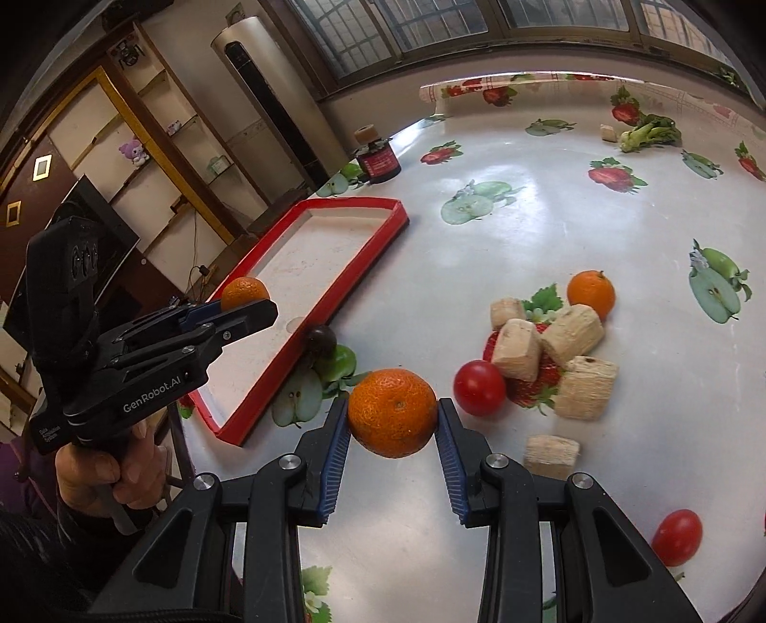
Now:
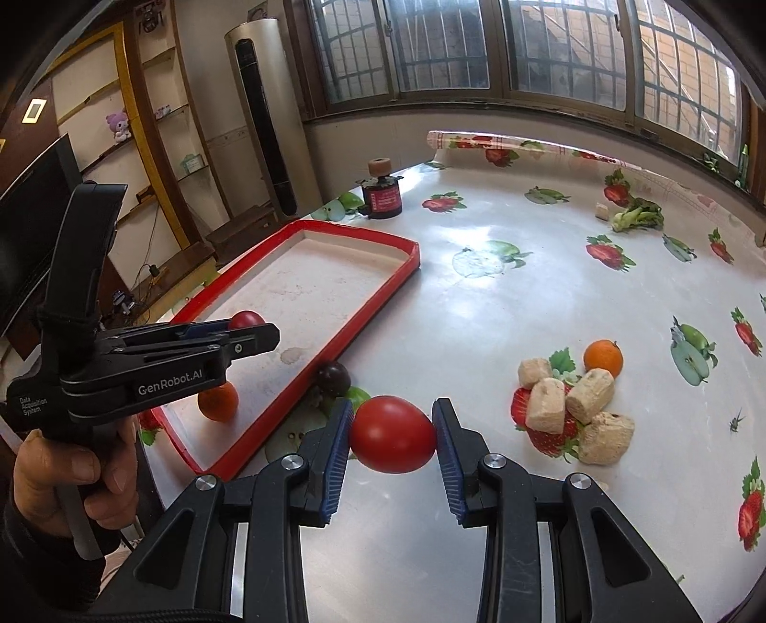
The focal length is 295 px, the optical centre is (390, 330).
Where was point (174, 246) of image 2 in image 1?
[219, 243]
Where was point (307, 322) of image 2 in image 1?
[308, 293]
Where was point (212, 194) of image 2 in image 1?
[246, 187]
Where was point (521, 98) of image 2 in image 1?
[522, 34]
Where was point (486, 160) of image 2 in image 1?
[486, 102]
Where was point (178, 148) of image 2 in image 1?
[200, 155]
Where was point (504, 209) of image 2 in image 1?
[502, 148]
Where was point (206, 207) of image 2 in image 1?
[243, 201]
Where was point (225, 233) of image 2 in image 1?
[266, 220]
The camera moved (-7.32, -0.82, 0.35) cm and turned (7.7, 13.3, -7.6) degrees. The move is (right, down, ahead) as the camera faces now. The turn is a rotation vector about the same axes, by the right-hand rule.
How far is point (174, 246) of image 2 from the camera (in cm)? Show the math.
Same point in image 1: (219, 243)
Lens distortion: too large to triangulate
Estimated depth ≈ 160.5 cm
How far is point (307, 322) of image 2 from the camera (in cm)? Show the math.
Same point in image 1: (308, 293)
Lens distortion: small
Corrected for the turn = (308, 293) rotated by (-7.7, -13.3, 7.6) degrees = (233, 315)
Parallax in x = 233 − 307 = -74 px
Pixels from centre = 233 − 390 = -157 px
Depth = (focal length × move right − pixels from centre × move ahead) ÷ parallax = (295 × (-7.32) − (-157) × 0.35) ÷ (-74) = (-2159.4 − (-54.95)) ÷ (-74) = -2104.45 ÷ (-74) = 28.4 cm
